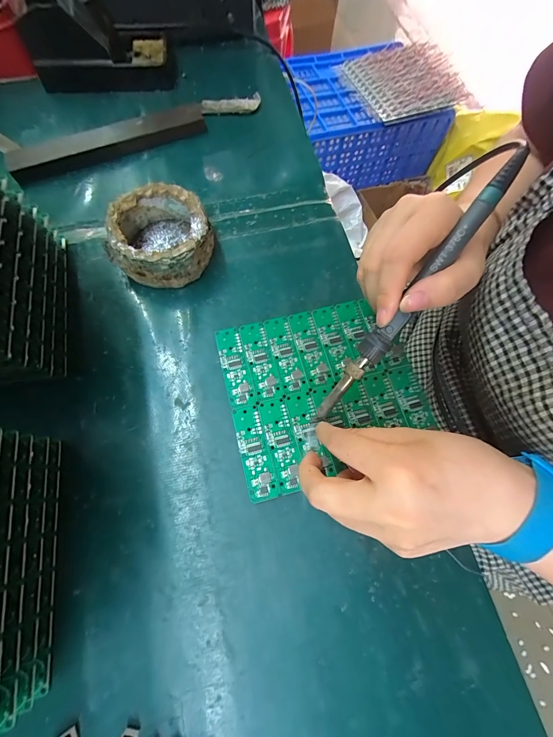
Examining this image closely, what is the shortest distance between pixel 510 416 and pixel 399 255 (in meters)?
0.13

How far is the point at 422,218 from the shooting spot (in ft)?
0.56

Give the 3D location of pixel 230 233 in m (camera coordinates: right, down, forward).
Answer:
(-0.047, -0.137, 0.298)

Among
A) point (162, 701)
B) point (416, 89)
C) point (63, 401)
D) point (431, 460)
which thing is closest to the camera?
point (431, 460)

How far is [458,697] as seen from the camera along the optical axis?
179 millimetres

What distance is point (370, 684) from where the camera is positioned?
181mm

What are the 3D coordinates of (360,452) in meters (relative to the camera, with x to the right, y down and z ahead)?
(0.046, 0.047, 0.162)

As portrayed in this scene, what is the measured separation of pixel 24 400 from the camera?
0.23 metres

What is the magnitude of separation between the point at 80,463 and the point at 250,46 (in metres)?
0.55

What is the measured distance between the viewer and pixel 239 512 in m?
0.21

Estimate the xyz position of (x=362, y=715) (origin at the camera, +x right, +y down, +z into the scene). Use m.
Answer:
(0.051, 0.208, 0.176)

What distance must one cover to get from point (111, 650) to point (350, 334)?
27.3 cm

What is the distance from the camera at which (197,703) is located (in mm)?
177

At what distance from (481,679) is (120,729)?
0.22 m

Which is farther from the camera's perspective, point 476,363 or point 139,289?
point 139,289

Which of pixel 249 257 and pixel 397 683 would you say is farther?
pixel 249 257

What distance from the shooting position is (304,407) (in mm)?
230

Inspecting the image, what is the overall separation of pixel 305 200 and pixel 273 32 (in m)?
1.11

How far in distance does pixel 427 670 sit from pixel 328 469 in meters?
0.13

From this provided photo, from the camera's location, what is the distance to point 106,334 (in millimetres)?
257

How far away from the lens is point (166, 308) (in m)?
0.27

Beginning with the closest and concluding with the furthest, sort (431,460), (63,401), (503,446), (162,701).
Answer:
(431,460)
(162,701)
(63,401)
(503,446)

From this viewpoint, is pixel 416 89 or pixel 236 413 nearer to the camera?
pixel 236 413
